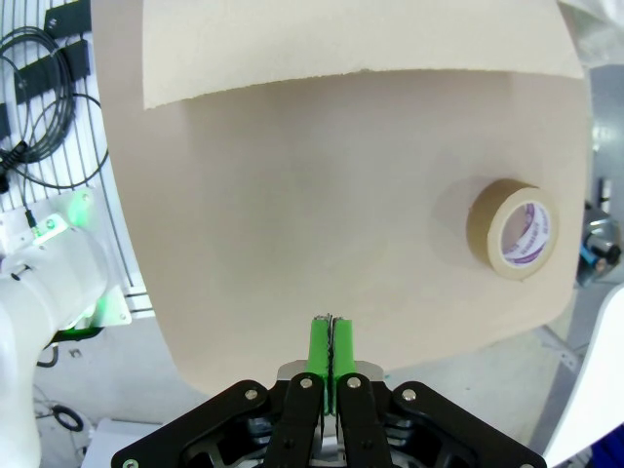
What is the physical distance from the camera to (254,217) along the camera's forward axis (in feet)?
1.211

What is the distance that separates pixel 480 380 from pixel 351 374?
75.77 inches

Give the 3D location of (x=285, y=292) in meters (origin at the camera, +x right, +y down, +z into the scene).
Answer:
(-0.032, 0.059, 0.402)

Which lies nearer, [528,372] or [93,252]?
[93,252]

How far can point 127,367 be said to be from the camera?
52.00 inches

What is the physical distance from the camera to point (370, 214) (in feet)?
1.248

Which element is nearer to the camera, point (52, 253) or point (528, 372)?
point (52, 253)

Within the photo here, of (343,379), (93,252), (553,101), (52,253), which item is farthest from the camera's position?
(93,252)

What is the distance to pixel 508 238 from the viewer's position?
40.9 centimetres

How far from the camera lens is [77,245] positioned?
456mm

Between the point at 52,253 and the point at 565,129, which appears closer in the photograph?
the point at 565,129

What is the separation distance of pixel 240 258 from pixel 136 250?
12.2 centimetres

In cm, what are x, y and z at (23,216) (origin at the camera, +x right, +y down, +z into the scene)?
(-49.1, -4.2, 45.5)

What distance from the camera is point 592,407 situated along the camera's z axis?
25.51 inches

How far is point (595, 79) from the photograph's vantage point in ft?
3.851

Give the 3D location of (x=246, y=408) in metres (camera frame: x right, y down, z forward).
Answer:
(-0.019, 0.048, 0.094)

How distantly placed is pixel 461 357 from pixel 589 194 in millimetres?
1049

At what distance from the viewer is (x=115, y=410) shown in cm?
140.5

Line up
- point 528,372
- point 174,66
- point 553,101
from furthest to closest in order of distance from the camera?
point 528,372 → point 553,101 → point 174,66

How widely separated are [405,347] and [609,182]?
175.5cm

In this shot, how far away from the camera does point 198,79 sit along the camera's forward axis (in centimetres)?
19.3

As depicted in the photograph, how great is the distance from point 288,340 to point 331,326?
31.1cm

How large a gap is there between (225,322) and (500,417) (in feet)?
7.156
